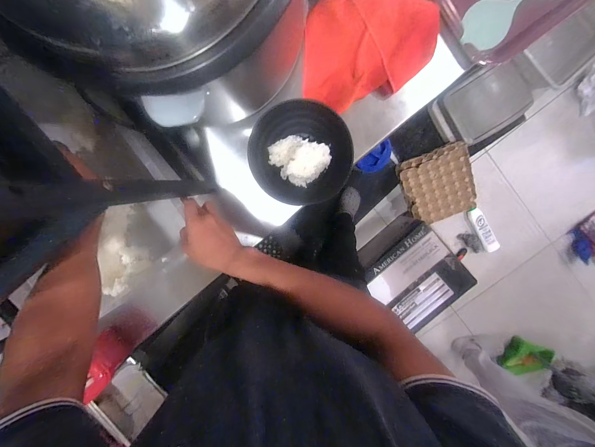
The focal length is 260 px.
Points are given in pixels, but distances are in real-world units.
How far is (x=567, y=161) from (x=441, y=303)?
92.7 cm

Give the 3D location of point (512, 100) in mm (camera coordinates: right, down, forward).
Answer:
(955, -547, 1138)

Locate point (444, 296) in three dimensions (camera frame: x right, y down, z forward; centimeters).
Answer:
(63.6, 31.5, 110.3)

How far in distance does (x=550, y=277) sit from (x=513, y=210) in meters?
0.396

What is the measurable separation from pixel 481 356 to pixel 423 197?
74.9 cm

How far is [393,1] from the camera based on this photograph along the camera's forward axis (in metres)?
0.421

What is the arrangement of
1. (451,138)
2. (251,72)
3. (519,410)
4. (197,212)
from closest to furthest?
1. (197,212)
2. (251,72)
3. (519,410)
4. (451,138)

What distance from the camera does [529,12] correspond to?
48.5cm

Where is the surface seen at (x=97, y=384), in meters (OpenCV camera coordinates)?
(-0.389, 0.312, 0.498)

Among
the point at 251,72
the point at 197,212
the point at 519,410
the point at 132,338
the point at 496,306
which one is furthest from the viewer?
the point at 496,306

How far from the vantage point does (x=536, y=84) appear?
1113 millimetres

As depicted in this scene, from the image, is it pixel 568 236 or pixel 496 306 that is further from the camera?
pixel 496 306

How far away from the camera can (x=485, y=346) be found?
4.392 ft

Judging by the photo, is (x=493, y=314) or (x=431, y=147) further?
(x=493, y=314)

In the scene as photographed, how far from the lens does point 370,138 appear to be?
522 mm

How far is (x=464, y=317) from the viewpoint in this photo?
1.438 m

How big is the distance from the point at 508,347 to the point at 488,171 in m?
0.917

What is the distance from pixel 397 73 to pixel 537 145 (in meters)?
1.296

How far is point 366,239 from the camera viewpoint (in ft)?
4.246

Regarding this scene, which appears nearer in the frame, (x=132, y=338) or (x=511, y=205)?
(x=132, y=338)

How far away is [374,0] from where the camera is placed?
430 millimetres

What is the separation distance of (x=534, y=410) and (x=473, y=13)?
1245 millimetres

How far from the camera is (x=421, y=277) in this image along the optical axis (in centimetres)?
109.5
